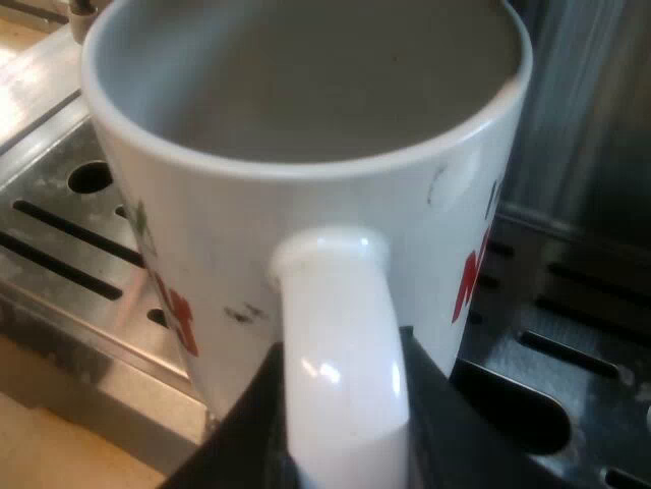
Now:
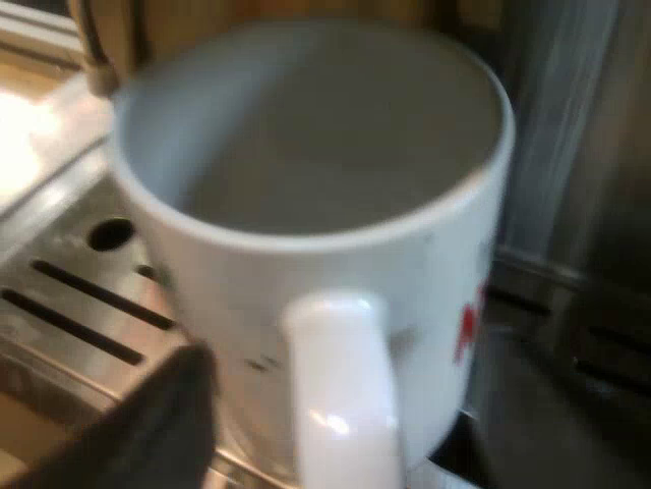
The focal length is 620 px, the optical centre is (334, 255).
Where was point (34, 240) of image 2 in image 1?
[17, 183]
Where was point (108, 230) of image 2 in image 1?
[91, 174]
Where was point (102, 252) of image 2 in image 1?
[85, 194]
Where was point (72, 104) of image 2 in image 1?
[58, 54]
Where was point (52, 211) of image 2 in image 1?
[35, 155]
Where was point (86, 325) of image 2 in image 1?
[68, 263]
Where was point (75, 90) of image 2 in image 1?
[61, 41]
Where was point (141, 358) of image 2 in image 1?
[121, 294]
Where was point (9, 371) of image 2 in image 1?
out of view
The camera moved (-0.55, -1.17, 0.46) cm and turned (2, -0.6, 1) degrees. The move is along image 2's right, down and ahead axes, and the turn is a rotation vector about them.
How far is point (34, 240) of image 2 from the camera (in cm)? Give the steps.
Match in image 1: (17, 183)
Lens distortion: small
Corrected for the turn = (17, 183) rotated by (-2, 0.6, -1) degrees = (25, 211)
Shift in y = 211 - 240 = -29 px
Pixels from centre = 211 - 255 = -44 px
Depth = (focal length * move down - pixels from centre * move ahead) / shift = (620 * (-1.17) - (-44) * 0.46) / (-29) = (-725.4 - (-20.24)) / (-29) = -705.16 / (-29) = 24.3 cm
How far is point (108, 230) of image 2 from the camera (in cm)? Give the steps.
Match in image 1: (91, 174)
Lens distortion: small
Corrected for the turn = (91, 174) rotated by (-2, 0.6, -1) degrees = (98, 200)
Shift in y = 200 - 230 = -30 px
Pixels from centre = 200 - 255 = -55 px
Depth = (focal length * move down - pixels from centre * move ahead) / shift = (620 * (-1.17) - (-55) * 0.46) / (-30) = (-725.4 - (-25.3)) / (-30) = -700.1 / (-30) = 23.3 cm
